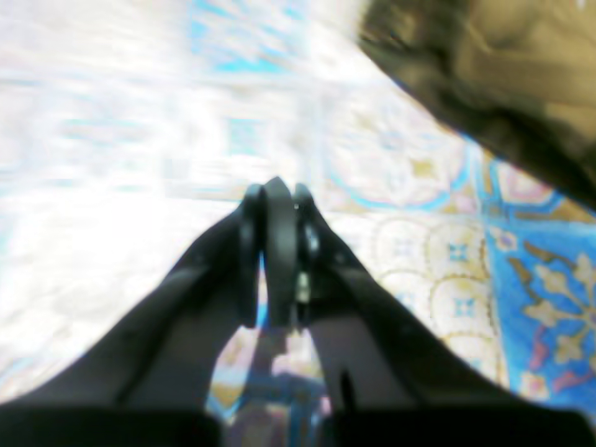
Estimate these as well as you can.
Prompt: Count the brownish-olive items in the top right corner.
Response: one

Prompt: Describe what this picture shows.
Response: A blurry close-up shows dark gripper fingers over a shiny, tile-patterned surface in white, blue and yellow, with a brownish-olive item at the top right.

Prompt: Tell me which of point 156,33 and point 35,254 sits nearer to the lens.
Response: point 35,254

Prompt: How far off is point 156,33 from the point at 544,86? I need it in m.
Response: 0.235

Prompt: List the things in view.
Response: patterned surface, dark gripper fingers, brownish-olive item

Prompt: The point at 544,86 closer than point 514,369?
Response: No.

